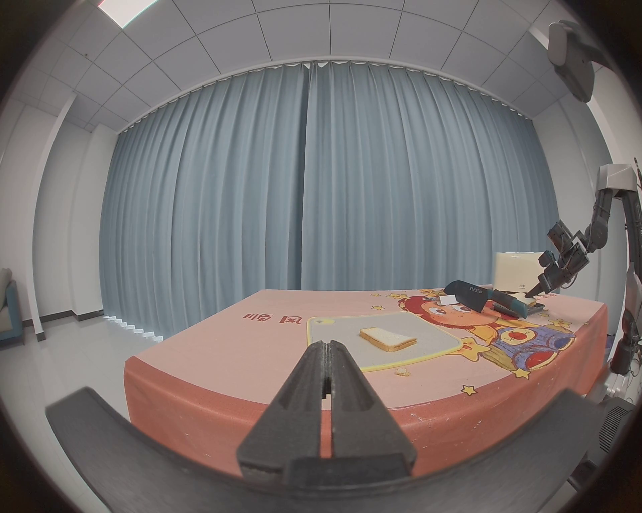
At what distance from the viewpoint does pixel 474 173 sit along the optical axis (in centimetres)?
111.9

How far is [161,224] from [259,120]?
1.307m

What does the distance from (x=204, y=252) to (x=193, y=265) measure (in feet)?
0.536

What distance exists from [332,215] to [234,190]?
0.798 m

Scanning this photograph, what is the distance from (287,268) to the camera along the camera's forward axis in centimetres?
118.3

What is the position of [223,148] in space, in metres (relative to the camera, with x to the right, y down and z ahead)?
(-0.837, -0.925, 1.224)

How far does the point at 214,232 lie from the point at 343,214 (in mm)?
1022

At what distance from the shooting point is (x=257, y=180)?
122.0 cm

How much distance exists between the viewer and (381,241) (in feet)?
3.868

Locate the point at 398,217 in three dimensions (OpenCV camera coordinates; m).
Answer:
(0.548, -0.278, 1.169)

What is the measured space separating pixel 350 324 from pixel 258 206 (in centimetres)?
114.1

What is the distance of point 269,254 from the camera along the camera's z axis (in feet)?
3.996

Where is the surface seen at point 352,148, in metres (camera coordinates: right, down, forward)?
(0.236, -0.825, 1.185)

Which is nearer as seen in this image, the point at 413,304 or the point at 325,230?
the point at 413,304

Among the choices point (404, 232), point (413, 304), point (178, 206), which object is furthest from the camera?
point (178, 206)

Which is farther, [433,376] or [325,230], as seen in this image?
[325,230]

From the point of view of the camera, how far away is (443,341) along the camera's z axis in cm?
24.2

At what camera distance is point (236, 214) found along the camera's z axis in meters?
1.242

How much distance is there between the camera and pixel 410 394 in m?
0.145

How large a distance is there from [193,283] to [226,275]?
0.358 m

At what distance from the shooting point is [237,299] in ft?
4.129

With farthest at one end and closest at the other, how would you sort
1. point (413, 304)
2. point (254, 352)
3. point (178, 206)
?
point (178, 206) > point (413, 304) > point (254, 352)
